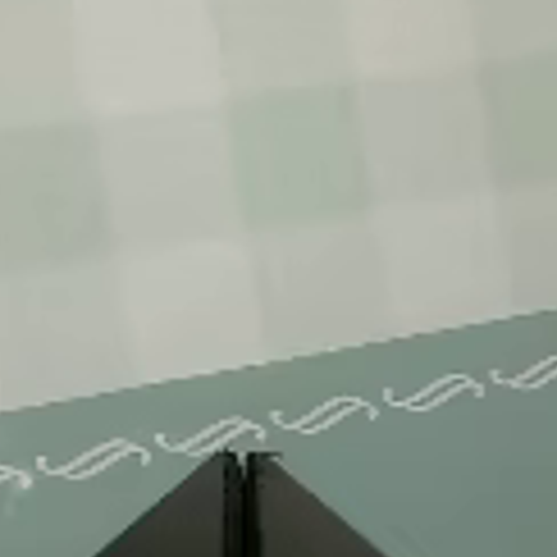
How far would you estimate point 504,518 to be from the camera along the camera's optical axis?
33.5 centimetres

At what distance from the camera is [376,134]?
326mm

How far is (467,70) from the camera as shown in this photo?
331 mm

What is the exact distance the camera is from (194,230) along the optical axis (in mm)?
316

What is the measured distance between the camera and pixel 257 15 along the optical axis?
0.32 m

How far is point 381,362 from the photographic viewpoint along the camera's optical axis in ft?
1.07

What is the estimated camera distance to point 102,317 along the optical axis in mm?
311

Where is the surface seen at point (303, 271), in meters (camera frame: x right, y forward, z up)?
(0.007, 0.322, 0.002)

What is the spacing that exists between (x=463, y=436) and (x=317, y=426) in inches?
1.79

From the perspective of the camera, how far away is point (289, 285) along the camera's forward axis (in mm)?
322

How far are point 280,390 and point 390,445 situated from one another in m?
0.04

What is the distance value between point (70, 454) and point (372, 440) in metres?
0.09

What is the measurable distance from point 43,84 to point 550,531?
20.2 centimetres

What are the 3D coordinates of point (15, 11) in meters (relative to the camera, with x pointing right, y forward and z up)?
(-0.073, 0.306, 0.074)

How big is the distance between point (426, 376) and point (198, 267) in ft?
0.25

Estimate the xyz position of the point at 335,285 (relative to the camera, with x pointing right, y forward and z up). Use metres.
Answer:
(0.017, 0.324, -0.002)

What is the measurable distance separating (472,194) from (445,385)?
5.8 centimetres

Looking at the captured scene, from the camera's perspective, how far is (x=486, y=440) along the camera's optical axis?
33.4cm
